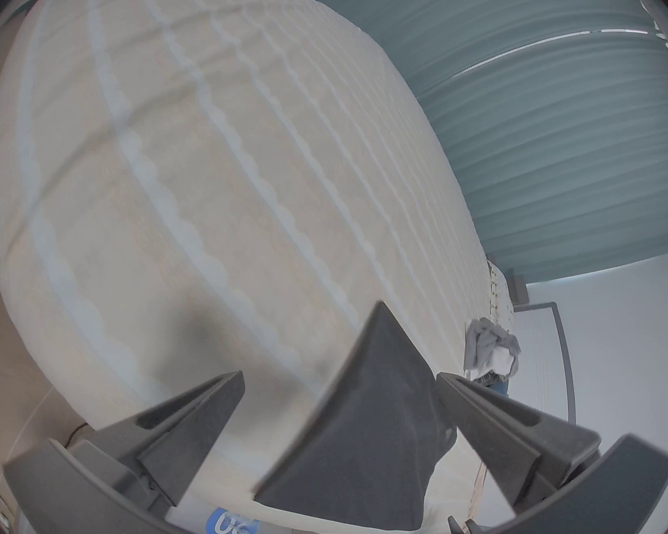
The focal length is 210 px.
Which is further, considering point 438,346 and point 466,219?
point 466,219

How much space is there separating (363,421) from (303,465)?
7.1cm

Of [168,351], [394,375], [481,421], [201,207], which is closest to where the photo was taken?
[481,421]

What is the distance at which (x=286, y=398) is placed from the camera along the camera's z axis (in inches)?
5.51

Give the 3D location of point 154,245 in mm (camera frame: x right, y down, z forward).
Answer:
(-109, -14, 103)

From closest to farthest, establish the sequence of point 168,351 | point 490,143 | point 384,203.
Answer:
point 168,351 < point 384,203 < point 490,143

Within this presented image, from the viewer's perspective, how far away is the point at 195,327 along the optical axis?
4.40 inches

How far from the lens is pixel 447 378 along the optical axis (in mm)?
76

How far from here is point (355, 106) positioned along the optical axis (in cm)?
32.4

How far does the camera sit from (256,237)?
155 millimetres

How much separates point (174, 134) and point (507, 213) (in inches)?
71.34

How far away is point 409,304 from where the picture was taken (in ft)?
0.969

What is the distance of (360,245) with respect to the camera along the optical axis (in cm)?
24.2

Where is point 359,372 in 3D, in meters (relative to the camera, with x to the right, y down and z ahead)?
(0.024, 0.098, 0.179)

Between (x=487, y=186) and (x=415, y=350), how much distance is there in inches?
60.85

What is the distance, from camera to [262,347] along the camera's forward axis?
0.456 ft

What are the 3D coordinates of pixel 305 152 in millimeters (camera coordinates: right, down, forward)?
(-31, -126, 212)

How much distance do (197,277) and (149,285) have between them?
3.0 centimetres

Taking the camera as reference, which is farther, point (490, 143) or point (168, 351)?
point (490, 143)

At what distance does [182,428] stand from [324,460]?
140mm

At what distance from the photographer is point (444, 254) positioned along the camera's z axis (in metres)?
0.480

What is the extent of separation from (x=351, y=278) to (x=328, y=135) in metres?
0.188
